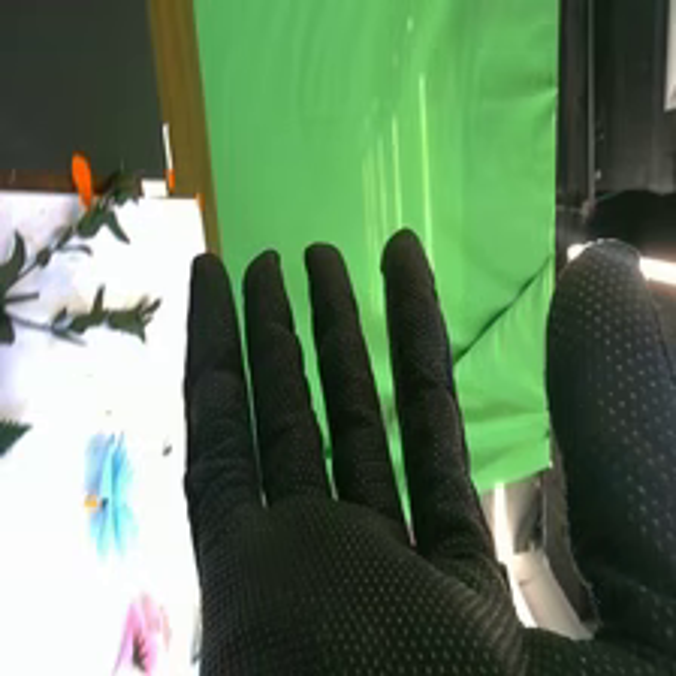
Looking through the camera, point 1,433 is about 16.7 cm away.
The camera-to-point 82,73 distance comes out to 23.7 cm.
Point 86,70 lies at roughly 24.1 cm from the camera.
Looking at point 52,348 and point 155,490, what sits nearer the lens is point 52,348.
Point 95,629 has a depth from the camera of 21.4 cm.
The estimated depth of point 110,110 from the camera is 26.3 cm.
